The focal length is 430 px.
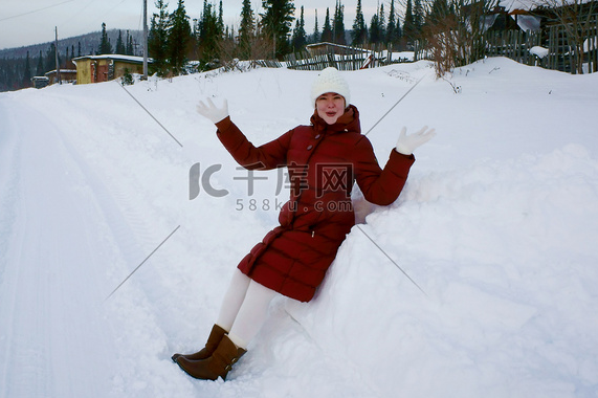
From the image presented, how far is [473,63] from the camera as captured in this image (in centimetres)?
1286

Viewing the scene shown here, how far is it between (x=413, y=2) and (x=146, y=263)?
13879 millimetres

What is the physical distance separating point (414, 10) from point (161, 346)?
14940 millimetres

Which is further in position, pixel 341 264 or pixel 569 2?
pixel 569 2

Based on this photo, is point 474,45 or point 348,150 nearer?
point 348,150

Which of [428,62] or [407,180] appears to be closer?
[407,180]

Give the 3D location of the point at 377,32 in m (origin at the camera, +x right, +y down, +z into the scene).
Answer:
(13.32, -28.42, 73.60)

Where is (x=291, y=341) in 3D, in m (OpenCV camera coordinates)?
(-0.05, 0.83, 2.52)

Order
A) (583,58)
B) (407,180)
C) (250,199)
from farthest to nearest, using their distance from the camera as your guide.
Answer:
(583,58) > (250,199) > (407,180)

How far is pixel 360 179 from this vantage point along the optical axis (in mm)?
2645

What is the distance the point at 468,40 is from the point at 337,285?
1249cm

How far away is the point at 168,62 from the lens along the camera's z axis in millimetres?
35379

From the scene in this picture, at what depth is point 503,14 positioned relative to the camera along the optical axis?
1720 centimetres

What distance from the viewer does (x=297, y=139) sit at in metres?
2.79

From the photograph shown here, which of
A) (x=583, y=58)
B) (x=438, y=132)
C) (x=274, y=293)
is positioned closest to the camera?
(x=274, y=293)

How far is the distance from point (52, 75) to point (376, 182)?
88.3m

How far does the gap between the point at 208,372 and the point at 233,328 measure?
9.9 inches

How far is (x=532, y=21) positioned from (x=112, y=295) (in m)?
20.1

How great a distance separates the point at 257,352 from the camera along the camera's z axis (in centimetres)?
254

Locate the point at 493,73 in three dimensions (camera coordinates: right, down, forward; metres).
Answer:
(4.97, -3.22, 11.30)

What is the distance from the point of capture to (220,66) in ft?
74.2

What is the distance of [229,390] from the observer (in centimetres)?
221

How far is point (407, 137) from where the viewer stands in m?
2.37
